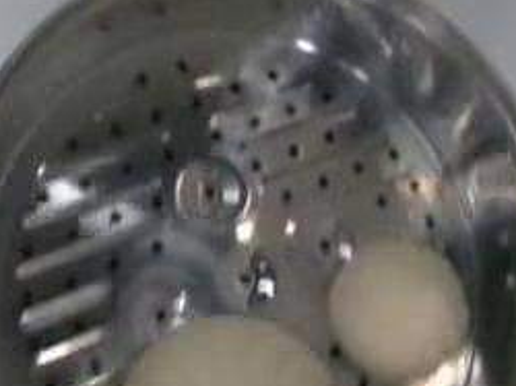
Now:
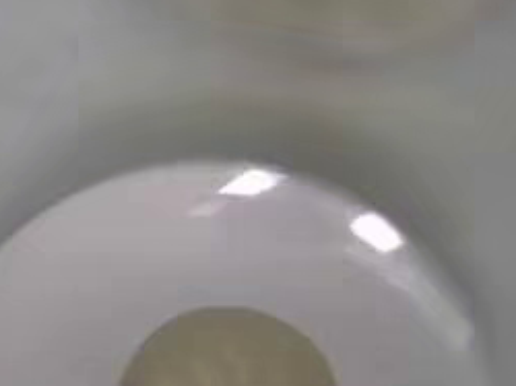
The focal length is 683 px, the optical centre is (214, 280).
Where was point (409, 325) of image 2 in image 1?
out of view
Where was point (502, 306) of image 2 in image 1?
out of view
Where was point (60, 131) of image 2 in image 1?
out of view
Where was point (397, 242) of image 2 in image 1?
out of view
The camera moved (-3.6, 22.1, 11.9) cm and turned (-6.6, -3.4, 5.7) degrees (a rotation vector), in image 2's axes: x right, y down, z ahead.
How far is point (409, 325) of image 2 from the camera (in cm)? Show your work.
Match in image 1: out of view, so can't triangulate
Depth: about 38.5 cm
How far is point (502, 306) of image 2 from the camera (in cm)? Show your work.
Match in image 1: out of view, so can't triangulate
Depth: about 40.6 cm
